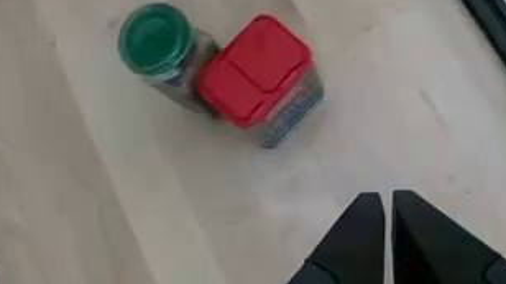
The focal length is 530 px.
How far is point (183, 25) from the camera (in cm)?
30.4
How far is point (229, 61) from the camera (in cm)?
32.5
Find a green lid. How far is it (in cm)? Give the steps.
Pixel: (156, 30)
Opposite edges: (140, 72), (170, 5)
Apparent size = √((170 − 140)² + (72 − 5)²) = 73 px
Actual size ≈ 4.3 cm
Depth = focal length × actual size ÷ apparent size = 530 × 4.3 ÷ 73 = 31.2 cm
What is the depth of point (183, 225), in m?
0.387
